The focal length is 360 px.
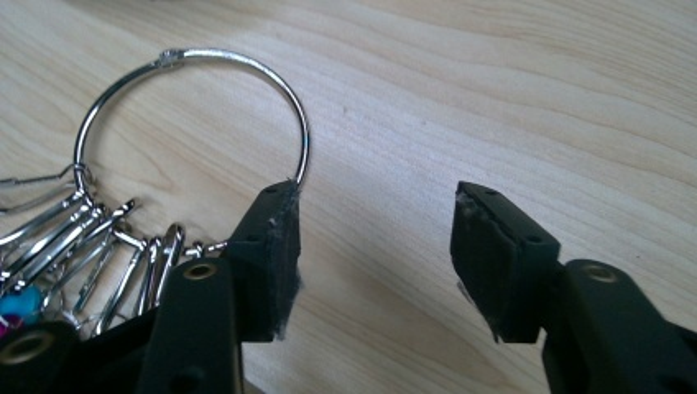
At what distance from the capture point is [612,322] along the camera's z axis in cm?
5.6

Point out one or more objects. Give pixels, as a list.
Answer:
- ring (194, 112)

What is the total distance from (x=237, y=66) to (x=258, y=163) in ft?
0.150

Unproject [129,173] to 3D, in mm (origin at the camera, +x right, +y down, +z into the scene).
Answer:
(-86, -9, 139)

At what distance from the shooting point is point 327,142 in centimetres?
14.7

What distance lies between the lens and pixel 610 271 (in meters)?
0.069

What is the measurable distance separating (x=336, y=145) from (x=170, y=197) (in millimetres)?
68

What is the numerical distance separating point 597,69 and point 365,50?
0.106 metres

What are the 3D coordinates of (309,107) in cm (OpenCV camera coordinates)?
(-1.6, -3.7, 15.0)

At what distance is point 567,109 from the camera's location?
15.6cm

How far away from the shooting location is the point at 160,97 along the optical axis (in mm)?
148

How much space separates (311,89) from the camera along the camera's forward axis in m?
0.152

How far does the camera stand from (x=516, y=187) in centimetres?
14.6

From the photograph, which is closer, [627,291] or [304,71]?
[627,291]

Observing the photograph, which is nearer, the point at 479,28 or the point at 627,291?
the point at 627,291

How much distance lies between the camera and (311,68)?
15.5cm

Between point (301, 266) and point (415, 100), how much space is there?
0.084 m

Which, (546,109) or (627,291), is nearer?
(627,291)
